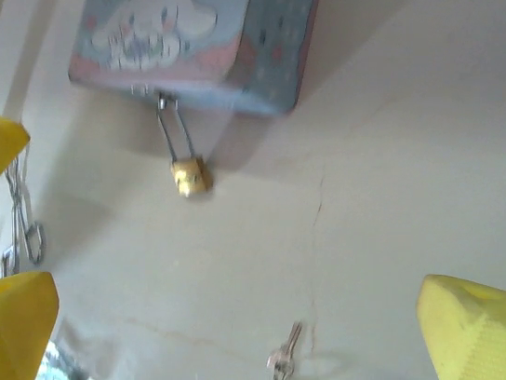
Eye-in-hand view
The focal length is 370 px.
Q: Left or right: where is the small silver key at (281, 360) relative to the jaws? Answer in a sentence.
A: It's right for the small silver key at (281, 360).
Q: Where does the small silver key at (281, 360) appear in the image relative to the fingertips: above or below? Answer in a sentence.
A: The small silver key at (281, 360) appears below the fingertips in the image.
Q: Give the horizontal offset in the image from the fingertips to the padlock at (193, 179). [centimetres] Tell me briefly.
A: Something like 3.1 centimetres to the left.
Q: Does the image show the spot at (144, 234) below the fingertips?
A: No.
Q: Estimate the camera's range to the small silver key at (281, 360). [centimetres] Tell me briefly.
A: 22.2 centimetres, roughly.
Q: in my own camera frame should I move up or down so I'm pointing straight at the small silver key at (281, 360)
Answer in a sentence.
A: Shift down, then it points at the small silver key at (281, 360).
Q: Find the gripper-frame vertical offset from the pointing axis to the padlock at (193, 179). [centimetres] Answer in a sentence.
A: The up/down offset of the padlock at (193, 179) from the tool axis, in gripper coordinates, is 6.1 centimetres down.
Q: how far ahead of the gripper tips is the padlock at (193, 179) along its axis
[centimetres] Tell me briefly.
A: 16.6 centimetres in the pointing direction.
